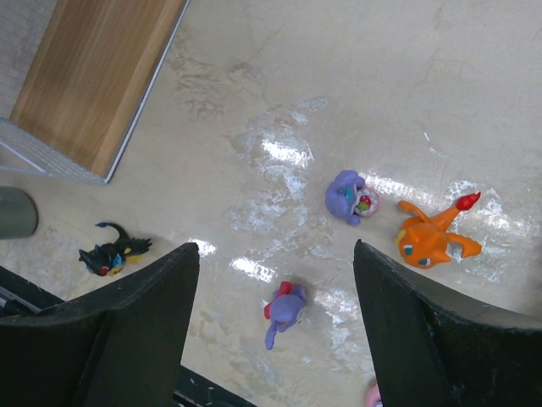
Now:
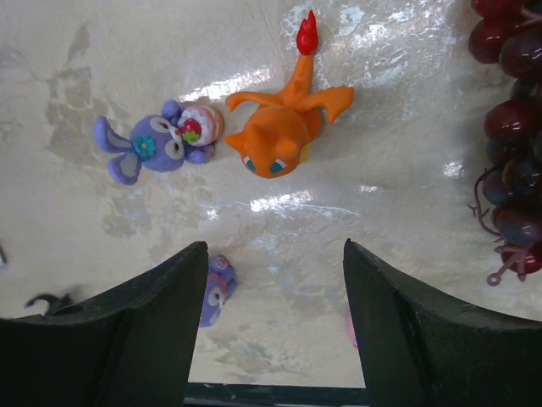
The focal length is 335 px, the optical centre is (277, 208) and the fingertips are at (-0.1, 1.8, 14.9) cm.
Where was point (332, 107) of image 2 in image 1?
[468, 250]
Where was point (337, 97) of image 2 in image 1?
[473, 246]
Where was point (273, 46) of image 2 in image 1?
[438, 190]
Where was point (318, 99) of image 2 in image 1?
[460, 240]
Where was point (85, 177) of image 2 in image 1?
[242, 173]
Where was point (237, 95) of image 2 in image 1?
[410, 204]
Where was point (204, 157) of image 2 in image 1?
[357, 222]
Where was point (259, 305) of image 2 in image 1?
[304, 339]
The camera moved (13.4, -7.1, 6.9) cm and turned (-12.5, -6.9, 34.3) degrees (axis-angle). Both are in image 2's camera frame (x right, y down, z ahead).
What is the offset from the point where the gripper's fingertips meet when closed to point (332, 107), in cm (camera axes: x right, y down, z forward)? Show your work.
Match in image 1: (468, 250)
Lens distortion: small
Corrected for the turn = (468, 250) rotated by (12.5, 6.9, -34.3) degrees = (498, 40)
Shift in x = 498 - 332 = 166 px
Pixels from centre = 498 - 277 = 221 px
Depth = (focal length * move right - pixels from centre * move ahead) / shift = (335 * 13.4 - 221 * 6.9) / 166 = (4489 - 1524.9) / 166 = 2964.1 / 166 = 17.9 cm
Right of the camera = (x - centre x) * depth / focal length = (332 - 277) * 17.9 / 335 = 2.9 cm
Down from the camera = (y - centre y) * depth / focal length = (107 - 208) * 17.9 / 335 = -5.4 cm
Offset = (right, down, depth) - fingertips = (2.9, -5.4, 17.9) - (-0.1, 1.8, 14.9) = (3.0, -7.2, 3.0) cm
Is that point where the fingertips would close? no
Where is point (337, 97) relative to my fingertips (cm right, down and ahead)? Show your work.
Match in image 1: (473, 246)
Lens distortion: small
Corrected for the turn = (473, 246) rotated by (12.5, 6.9, -34.3) degrees = (501, 32)
Shift in x = 501 - 337 = 164 px
Pixels from centre = 501 - 277 = 224 px
Depth = (focal length * move right - pixels from centre * move ahead) / shift = (335 * 13.4 - 224 * 6.9) / 164 = (4489 - 1545.6) / 164 = 2943.4 / 164 = 17.9 cm
Right of the camera = (x - centre x) * depth / focal length = (337 - 277) * 17.9 / 335 = 3.2 cm
Down from the camera = (y - centre y) * depth / focal length = (97 - 208) * 17.9 / 335 = -5.9 cm
Offset = (right, down, depth) - fingertips = (3.2, -5.9, 17.9) - (-0.1, 1.8, 14.9) = (3.3, -7.7, 3.0) cm
Is that point where the fingertips would close? no
